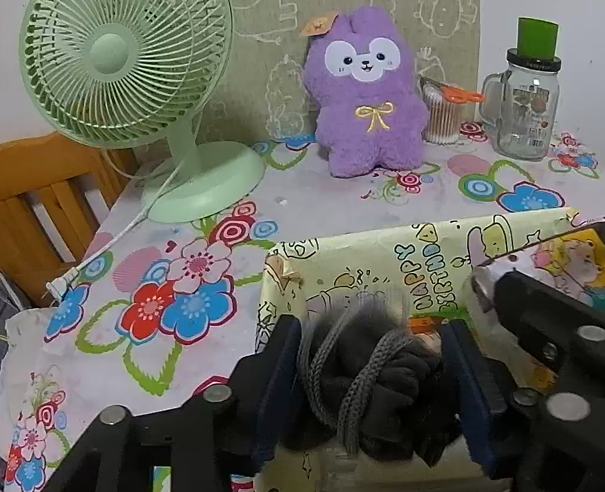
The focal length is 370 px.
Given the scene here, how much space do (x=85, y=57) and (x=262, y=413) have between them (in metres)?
0.310

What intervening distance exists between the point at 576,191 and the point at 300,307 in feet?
1.184

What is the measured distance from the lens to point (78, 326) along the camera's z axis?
0.312 metres

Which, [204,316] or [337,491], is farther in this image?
[204,316]

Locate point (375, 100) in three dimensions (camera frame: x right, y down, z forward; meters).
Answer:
(0.078, -0.163, 0.381)

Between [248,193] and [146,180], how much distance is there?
7.37 inches

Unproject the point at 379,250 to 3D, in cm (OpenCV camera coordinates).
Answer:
(4.2, 0.3, 19.7)

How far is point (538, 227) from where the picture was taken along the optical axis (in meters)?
0.188

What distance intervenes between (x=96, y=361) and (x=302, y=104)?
424 millimetres

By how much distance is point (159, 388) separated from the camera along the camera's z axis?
253 millimetres

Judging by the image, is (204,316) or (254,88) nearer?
(204,316)

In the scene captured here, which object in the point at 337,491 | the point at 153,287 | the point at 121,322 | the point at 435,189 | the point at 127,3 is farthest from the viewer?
the point at 435,189

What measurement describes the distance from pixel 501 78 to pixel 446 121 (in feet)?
0.316

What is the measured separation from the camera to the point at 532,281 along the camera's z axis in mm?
91

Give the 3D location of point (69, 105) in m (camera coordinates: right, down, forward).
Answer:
(-0.228, -0.125, 0.276)

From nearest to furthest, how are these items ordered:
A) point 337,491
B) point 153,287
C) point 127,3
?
point 337,491
point 127,3
point 153,287

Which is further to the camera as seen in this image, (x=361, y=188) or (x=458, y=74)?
(x=458, y=74)

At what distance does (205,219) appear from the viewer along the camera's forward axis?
0.409m

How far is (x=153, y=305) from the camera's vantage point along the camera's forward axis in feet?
1.045

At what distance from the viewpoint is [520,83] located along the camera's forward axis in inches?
13.79

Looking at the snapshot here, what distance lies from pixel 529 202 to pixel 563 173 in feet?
0.332

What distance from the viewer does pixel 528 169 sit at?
0.388 m

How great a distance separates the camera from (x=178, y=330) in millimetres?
294
